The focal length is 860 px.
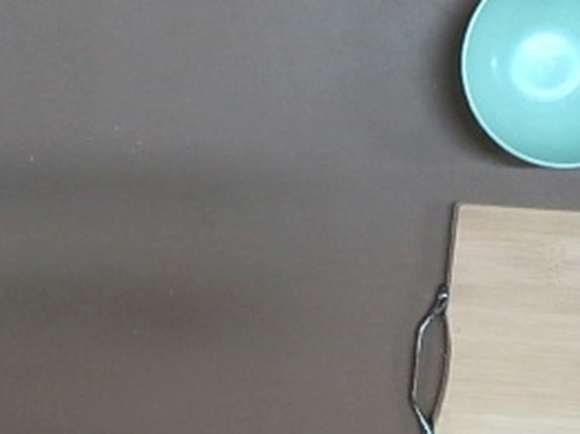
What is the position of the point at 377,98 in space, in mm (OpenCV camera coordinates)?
(60, -82, 592)

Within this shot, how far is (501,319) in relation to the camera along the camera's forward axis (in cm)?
60.3

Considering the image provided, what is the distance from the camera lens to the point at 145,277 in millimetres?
615

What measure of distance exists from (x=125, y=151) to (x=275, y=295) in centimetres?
14.8

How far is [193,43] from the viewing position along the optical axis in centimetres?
58.7

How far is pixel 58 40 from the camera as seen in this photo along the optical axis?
0.588 m

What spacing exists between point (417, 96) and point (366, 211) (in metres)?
0.087

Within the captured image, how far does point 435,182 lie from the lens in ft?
1.974

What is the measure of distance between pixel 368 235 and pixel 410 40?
5.44 inches

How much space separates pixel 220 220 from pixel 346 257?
93mm

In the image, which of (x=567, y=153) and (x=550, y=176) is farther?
(x=550, y=176)

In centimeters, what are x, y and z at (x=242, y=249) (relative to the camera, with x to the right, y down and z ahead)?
(-3.4, 2.2, 61.0)

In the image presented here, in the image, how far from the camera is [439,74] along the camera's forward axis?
1.932ft

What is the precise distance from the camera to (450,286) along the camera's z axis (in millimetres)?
600

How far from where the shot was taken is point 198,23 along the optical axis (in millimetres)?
585

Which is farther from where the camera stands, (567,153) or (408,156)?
(408,156)

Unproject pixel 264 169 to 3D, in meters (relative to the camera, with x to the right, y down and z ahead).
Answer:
(-0.018, -0.034, 0.601)

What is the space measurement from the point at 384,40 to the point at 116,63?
0.610ft

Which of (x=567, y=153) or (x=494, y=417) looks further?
(x=494, y=417)

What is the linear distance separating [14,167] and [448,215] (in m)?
0.309

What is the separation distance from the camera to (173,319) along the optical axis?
61.9cm
